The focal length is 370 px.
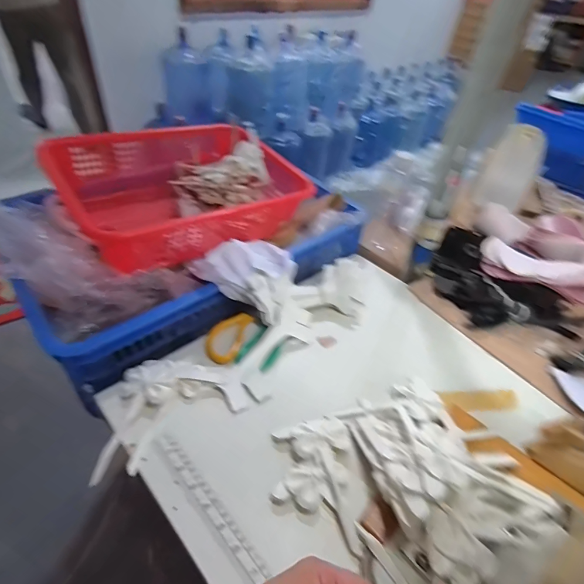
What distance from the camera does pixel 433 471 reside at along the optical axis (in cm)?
35.7

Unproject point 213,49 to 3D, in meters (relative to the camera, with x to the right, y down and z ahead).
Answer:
(-0.403, -1.238, 1.897)

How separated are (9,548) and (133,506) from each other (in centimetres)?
32.5

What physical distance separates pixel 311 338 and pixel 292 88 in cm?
203.5

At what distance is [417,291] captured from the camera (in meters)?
0.69

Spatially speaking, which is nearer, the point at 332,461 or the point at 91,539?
the point at 332,461

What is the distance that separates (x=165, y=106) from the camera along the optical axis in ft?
6.37

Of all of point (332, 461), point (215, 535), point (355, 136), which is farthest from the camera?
point (355, 136)

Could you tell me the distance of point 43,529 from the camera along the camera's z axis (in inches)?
40.54

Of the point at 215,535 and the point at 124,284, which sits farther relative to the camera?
the point at 124,284

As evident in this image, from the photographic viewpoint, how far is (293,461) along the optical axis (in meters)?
0.43

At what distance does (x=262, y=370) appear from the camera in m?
0.52

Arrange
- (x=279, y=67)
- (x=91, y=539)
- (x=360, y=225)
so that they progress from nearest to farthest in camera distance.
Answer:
(x=360, y=225), (x=91, y=539), (x=279, y=67)

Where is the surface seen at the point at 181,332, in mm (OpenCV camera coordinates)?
(-167, 62, 562)

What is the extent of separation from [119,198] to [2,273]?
0.29m

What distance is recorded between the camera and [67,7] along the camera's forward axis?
5.205 ft

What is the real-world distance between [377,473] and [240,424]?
0.563 ft

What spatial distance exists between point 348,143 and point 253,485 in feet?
8.36

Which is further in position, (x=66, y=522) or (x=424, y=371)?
(x=66, y=522)

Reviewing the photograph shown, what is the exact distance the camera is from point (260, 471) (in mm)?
425

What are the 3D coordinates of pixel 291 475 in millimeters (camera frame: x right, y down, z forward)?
(-1, 202, 410)

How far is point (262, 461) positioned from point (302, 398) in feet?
0.34

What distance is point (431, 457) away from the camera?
371 mm
